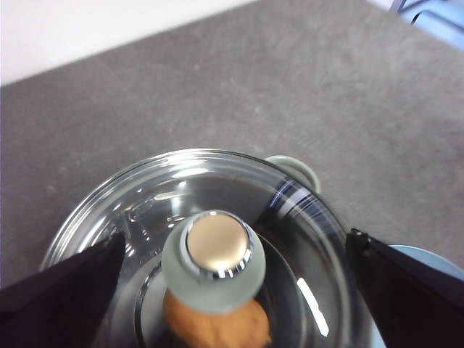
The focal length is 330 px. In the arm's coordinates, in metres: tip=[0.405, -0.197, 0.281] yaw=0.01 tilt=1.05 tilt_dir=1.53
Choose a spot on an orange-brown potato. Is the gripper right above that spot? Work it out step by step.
Orange-brown potato: at (242, 328)
Going straight down, the gripper lands at: (224, 316)
Error right in the image ≈ 0.017 m
Error up in the image ≈ 0.009 m (measured parallel to the ground, though from here the point appears below the landing spot)
Image right, in the arm's axes = (cos(yaw), sin(yaw)) = (cos(0.01), sin(0.01)) = (1.000, 0.010)
Image up, in the arm's axes = (-sin(yaw), cos(yaw)) = (-0.010, 1.000)
Move = error right × image right + error up × image up = 0.017 × (1.000, 0.010) + 0.009 × (-0.010, 1.000) = (0.017, 0.009) m
New position = tip + move = (0.405, -0.197) + (0.017, 0.009) = (0.422, -0.188) m
Length of the move = √(0.017² + 0.009²) = 0.019 m
Lined up (within 0.02 m)? 0.019 < 0.02, so yes
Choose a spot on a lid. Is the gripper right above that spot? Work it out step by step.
Lid: at (308, 297)
Going straight down, the gripper lands at: (224, 316)
Error right in the image ≈ 0.084 m
Error up in the image ≈ 0.046 m
Image right, in the arm's axes = (cos(yaw), sin(yaw)) = (cos(0.01), sin(0.01)) = (1.000, 0.010)
Image up, in the arm's axes = (-sin(yaw), cos(yaw)) = (-0.010, 1.000)
Move = error right × image right + error up × image up = 0.084 × (1.000, 0.010) + 0.046 × (-0.010, 1.000) = (0.084, 0.047) m
New position = tip + move = (0.405, -0.197) + (0.084, 0.047) = (0.489, -0.150) m
Length of the move = √(0.084² + 0.047²) = 0.096 m
Lined up (within 0.02 m)? 0.096 ≥ 0.02, so no
